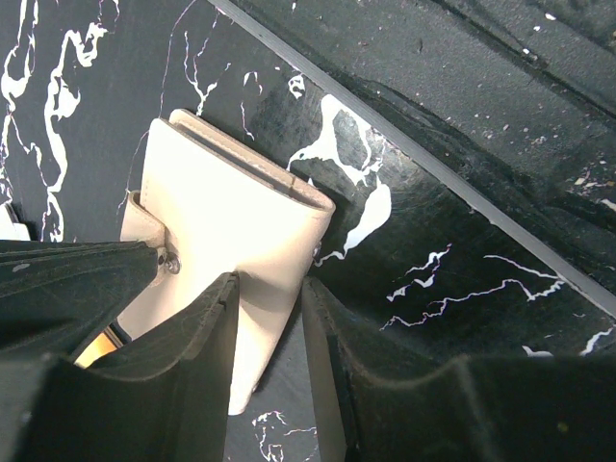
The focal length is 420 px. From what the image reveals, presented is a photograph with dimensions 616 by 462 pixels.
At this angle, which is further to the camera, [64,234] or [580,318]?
[64,234]

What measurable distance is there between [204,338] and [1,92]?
0.722 feet

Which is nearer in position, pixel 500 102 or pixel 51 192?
pixel 500 102

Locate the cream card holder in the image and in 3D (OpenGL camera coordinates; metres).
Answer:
(226, 216), at (-0.028, 0.005, -0.144)

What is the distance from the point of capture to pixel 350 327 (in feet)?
0.314

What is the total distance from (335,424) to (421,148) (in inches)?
3.53

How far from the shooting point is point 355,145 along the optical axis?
130mm

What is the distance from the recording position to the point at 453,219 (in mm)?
122

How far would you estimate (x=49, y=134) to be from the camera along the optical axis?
0.671 feet

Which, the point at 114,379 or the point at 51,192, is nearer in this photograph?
the point at 114,379

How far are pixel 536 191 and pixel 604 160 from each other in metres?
0.017

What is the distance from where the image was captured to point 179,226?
0.157 meters

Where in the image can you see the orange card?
(101, 346)

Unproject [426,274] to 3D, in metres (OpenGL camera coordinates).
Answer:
(0.036, -0.013, -0.130)

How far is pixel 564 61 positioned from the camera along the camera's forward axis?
0.103 metres

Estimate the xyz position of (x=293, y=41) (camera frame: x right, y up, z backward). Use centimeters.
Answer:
(-0.6, 6.7, -14.8)

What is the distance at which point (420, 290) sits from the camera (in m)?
0.133

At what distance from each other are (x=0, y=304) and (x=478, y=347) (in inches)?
5.72

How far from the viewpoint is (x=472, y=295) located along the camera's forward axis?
12.6 centimetres
